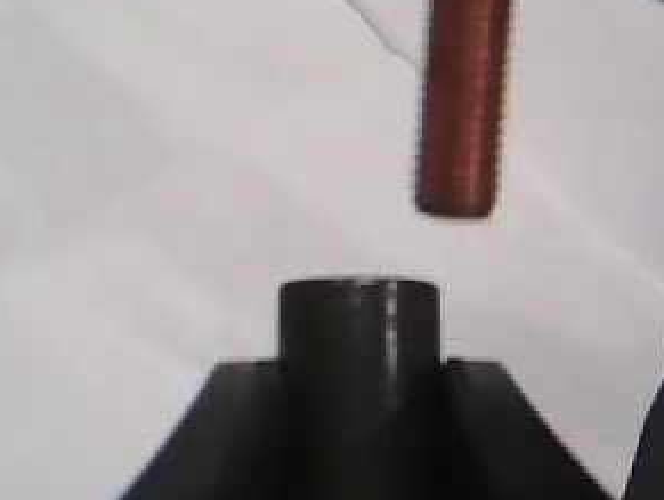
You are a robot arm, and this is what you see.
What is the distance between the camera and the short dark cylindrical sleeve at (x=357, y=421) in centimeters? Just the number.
10.9
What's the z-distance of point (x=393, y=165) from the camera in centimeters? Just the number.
69.9
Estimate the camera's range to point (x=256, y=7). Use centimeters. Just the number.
72.7
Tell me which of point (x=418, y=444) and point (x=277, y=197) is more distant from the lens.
point (x=277, y=197)
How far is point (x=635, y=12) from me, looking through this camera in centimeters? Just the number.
70.6
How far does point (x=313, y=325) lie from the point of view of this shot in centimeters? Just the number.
11.3
